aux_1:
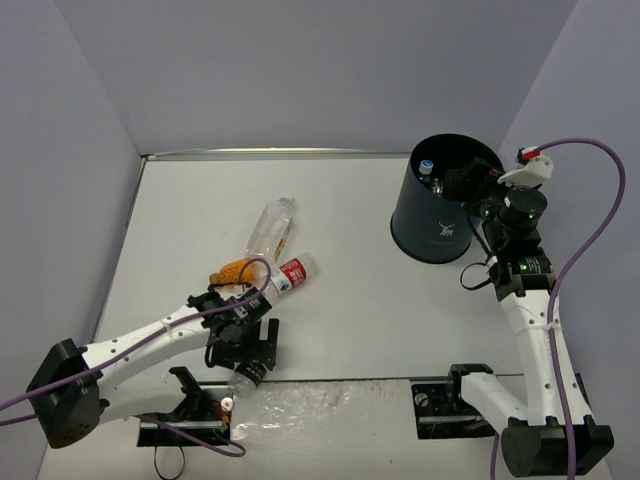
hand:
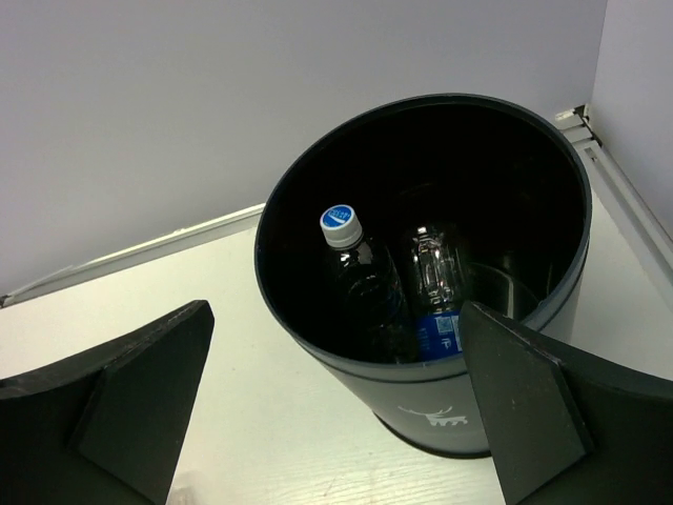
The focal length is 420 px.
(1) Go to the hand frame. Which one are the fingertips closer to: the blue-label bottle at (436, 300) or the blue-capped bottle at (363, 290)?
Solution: The closer one is the blue-capped bottle.
